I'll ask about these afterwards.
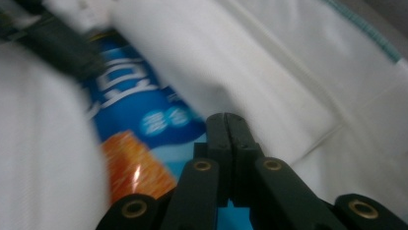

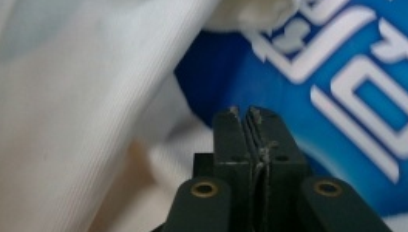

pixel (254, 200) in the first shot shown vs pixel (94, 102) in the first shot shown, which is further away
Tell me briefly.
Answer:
Pixel (94, 102) in the first shot shown is more distant.
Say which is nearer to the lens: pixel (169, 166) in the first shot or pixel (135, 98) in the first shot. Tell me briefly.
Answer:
It looks like pixel (169, 166) in the first shot is nearer.
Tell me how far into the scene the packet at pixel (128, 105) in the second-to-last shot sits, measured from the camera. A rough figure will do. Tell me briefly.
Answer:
14 cm or so.
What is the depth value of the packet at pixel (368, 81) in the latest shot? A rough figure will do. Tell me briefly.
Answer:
I'd estimate 11 cm.
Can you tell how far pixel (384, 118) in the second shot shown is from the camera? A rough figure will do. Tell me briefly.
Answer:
11 cm or so.
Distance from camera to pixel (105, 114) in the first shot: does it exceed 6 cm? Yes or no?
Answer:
Yes.
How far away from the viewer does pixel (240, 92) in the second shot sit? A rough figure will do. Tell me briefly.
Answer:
Approximately 12 cm.
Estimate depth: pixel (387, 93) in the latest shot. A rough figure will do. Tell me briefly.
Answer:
Its depth is about 11 cm.
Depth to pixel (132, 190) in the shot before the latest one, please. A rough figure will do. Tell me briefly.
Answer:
11 cm or so.
